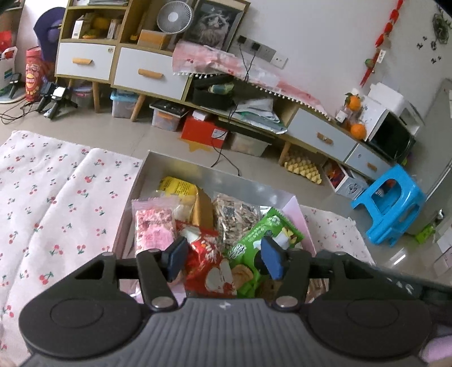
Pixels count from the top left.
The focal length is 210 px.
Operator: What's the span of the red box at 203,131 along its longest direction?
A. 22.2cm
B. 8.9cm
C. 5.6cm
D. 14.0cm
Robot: A.
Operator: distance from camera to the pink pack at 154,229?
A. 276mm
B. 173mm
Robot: B.
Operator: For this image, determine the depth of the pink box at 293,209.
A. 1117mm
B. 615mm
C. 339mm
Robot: C.
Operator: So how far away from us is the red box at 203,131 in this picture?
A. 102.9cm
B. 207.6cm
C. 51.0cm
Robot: A.
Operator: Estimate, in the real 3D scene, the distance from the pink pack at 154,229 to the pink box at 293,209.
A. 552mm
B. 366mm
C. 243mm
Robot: C.
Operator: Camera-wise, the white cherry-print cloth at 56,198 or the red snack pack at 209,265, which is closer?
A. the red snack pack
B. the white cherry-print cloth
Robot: A.
